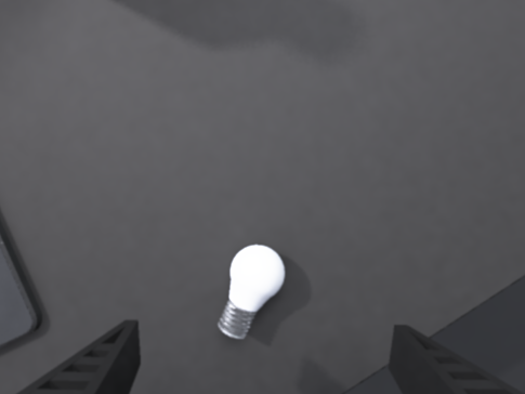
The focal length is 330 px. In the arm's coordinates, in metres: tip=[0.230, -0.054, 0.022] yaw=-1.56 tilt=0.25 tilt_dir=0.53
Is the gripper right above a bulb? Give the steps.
Bulb: at (250, 288)
Where the gripper would land: (269, 296)
Offset right in the image ≈ -0.010 m
Offset up in the image ≈ 0.006 m
Image right, in the arm's axes = (cos(yaw), sin(yaw)) = (cos(-1.56), sin(-1.56)) = (0.011, -1.000)
Image up, in the arm's axes = (-sin(yaw), cos(yaw)) = (1.000, 0.011)
Move = offset right × image right + offset up × image up = -0.010 × (0.011, -1.000) + 0.006 × (1.000, 0.011) = (0.006, 0.010) m
Target = tip + move = (0.230, -0.054) + (0.006, 0.010) = (0.236, -0.044) m
Distance to move = √(0.006² + 0.010²) = 0.012 m
Lined up (within 0.02 m)? 0.012 < 0.02, so yes
